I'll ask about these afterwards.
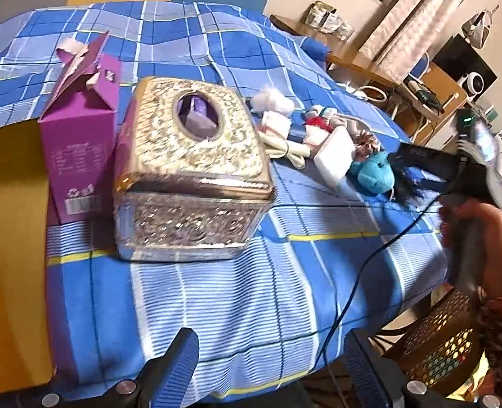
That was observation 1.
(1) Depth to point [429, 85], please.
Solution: 178.0 cm
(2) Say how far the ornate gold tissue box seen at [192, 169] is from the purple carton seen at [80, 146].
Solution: 9.3 cm
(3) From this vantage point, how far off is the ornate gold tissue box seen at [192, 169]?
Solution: 18.5 cm
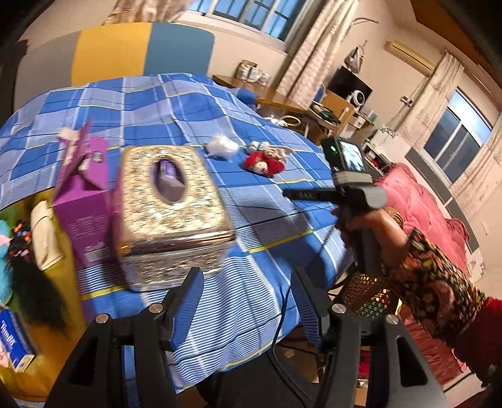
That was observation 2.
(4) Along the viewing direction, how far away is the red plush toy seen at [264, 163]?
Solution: 45.3 cm
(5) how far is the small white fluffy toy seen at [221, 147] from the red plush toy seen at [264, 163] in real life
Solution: 10.9 cm
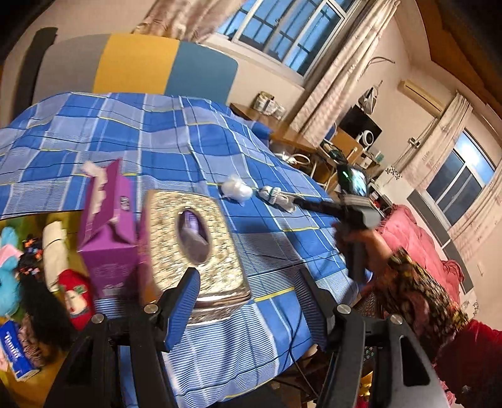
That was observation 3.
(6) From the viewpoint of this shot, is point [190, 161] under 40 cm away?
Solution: No
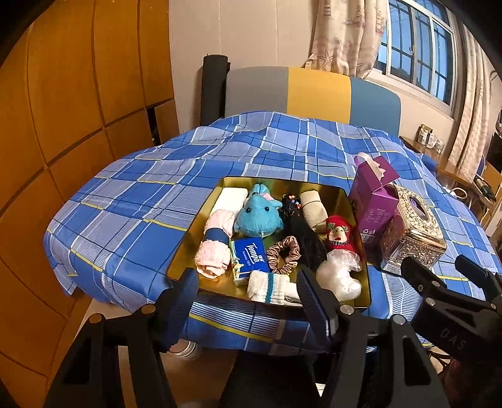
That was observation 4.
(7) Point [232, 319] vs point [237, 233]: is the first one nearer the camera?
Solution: Yes
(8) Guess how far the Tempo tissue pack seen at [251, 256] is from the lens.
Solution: 28.4 cm
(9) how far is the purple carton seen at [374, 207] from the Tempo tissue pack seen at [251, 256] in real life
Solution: 21.1 cm
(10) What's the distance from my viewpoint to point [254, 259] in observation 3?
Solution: 37.6 cm
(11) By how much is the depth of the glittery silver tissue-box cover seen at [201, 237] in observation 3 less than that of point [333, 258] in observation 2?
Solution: 14.7 cm
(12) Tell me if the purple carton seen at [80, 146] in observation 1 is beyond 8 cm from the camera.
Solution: Yes
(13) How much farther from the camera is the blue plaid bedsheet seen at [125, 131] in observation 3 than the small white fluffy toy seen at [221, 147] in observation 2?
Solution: 6.9 cm
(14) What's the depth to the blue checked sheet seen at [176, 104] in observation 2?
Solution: 54.9 cm
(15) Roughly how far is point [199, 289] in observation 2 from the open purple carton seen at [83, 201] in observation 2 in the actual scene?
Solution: 13.2 cm
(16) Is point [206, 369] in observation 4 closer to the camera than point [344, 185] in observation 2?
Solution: No
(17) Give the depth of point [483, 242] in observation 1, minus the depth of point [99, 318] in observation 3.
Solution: 14.4 cm
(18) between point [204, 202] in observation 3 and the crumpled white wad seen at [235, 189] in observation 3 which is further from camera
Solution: The crumpled white wad seen at [235, 189] in observation 3
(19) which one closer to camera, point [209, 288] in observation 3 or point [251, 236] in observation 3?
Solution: Point [209, 288] in observation 3
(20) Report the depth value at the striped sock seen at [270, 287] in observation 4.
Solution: 22.5 cm
